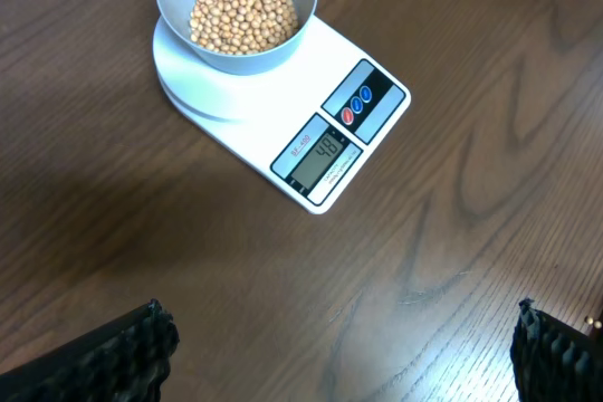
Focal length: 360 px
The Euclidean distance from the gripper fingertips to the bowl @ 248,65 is 24.1 cm.
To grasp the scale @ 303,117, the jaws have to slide left.
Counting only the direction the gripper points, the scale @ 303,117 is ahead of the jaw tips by 25.2 cm.
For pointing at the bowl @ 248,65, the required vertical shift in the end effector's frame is up.
